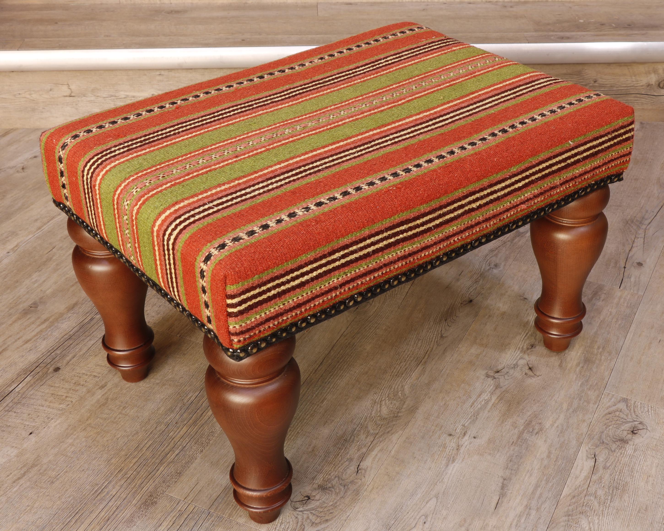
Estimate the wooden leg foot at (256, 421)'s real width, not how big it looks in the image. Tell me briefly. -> Looks like 0.3ft.
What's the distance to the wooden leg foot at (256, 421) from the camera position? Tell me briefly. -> 4.0ft.
